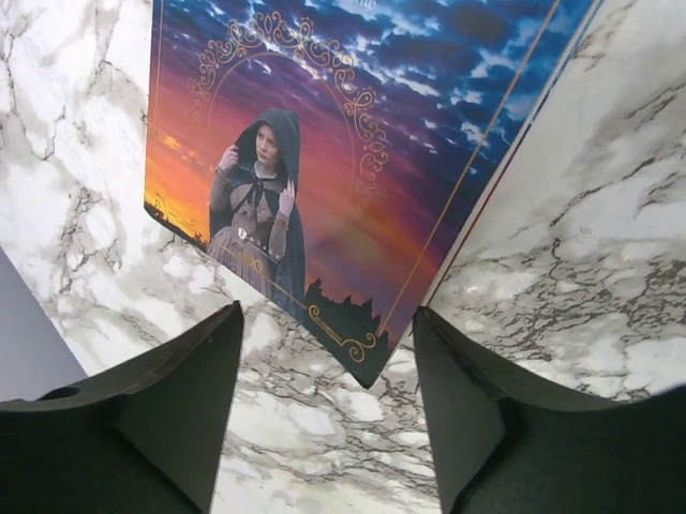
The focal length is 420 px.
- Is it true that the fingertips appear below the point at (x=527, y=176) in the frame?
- Yes.
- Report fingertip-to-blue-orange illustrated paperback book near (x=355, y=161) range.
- I'd put it at 5.4 centimetres.
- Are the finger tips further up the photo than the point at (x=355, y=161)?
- No.
